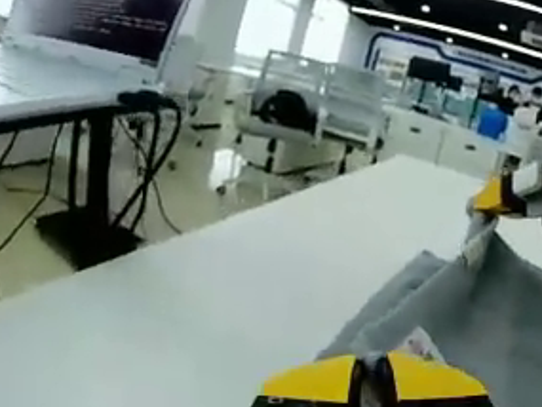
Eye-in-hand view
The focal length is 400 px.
I need to know if the smooth white table located at (x=78, y=358) is closer than 0.3 feet to the camera. (Y/N) N
Please tell me whether the spot at (x=213, y=111) or the spot at (x=73, y=135) is farther from the camera. the spot at (x=213, y=111)
Is the spot at (x=463, y=179) farther from the camera than the spot at (x=194, y=153), or is it the other way around? the spot at (x=194, y=153)
What's the distance between the spot at (x=63, y=153) and the smooth white table located at (x=78, y=358)? 9.7 feet
Compute the depth of the spot at (x=63, y=153) in camera coordinates. 8.9 feet
In this picture, how far from the camera is the spot at (x=407, y=128)? 8.7 feet
Does the spot at (x=156, y=272) lie beyond 1.9 feet of the camera? (Y/N) N
